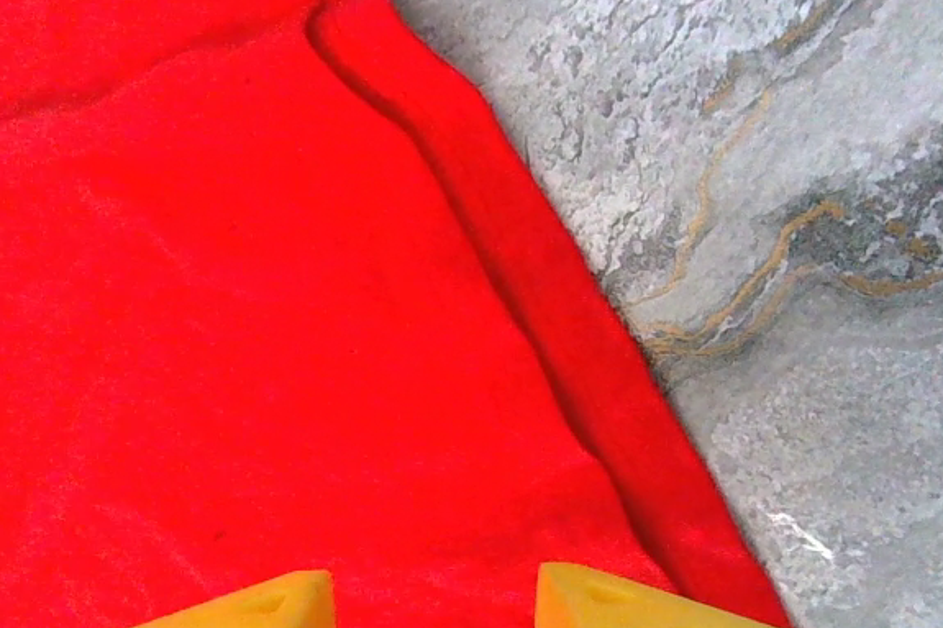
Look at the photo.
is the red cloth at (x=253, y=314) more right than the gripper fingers no
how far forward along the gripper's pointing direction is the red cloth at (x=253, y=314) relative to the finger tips around 0.101 metres
